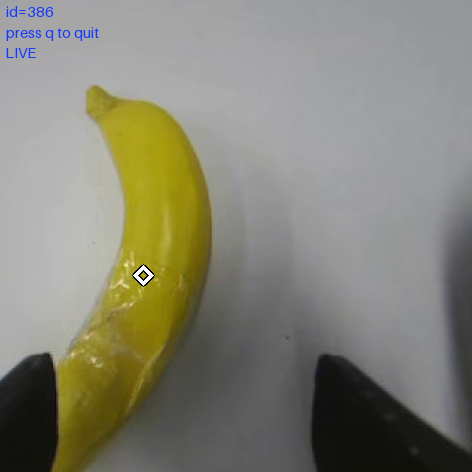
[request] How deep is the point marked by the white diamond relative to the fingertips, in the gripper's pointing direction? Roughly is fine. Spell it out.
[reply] eight centimetres
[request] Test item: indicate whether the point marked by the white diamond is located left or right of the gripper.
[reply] left
